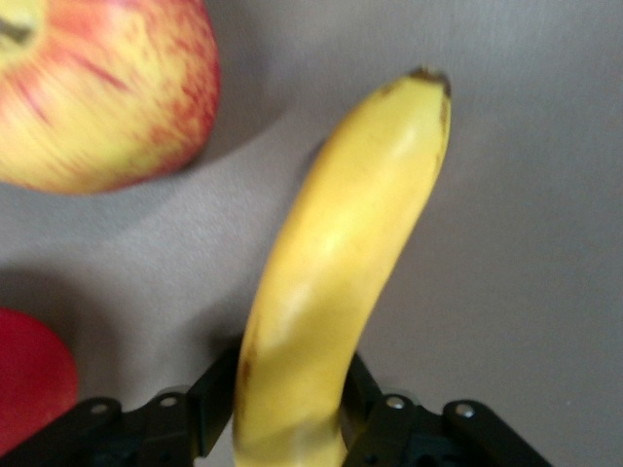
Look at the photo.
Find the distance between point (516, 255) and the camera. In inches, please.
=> Roughly 5.7 inches
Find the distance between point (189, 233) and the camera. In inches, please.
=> Roughly 5.7 inches
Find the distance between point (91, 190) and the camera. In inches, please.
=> Roughly 3.7 inches
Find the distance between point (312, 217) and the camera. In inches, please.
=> Roughly 4.4 inches
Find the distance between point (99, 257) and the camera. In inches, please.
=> Roughly 5.8 inches
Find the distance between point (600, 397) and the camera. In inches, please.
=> Roughly 6.2 inches
